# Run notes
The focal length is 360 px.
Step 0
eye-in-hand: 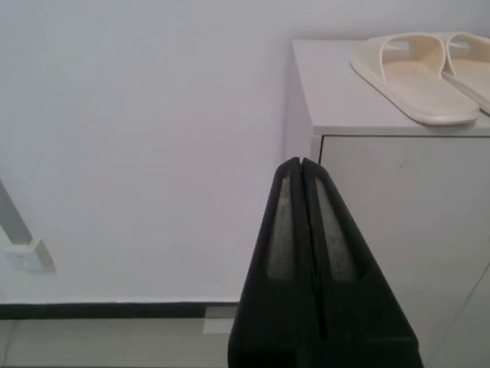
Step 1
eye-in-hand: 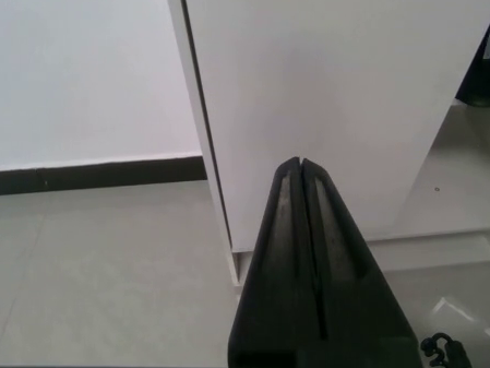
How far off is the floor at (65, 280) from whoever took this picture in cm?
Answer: 56.5 centimetres
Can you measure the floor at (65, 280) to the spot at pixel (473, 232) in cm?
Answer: 59.5 centimetres
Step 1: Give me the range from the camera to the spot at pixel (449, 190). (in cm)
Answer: 46.0 centimetres
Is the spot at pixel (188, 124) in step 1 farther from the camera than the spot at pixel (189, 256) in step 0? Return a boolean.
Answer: false
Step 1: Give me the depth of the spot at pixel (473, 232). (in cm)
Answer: 44.8 centimetres
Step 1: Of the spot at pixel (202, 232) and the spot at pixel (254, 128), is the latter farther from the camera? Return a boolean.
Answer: false
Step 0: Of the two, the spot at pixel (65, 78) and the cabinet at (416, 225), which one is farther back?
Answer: the spot at pixel (65, 78)
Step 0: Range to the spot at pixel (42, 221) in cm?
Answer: 65.5 centimetres
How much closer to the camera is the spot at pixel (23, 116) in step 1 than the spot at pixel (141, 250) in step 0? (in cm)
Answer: 15.2 centimetres
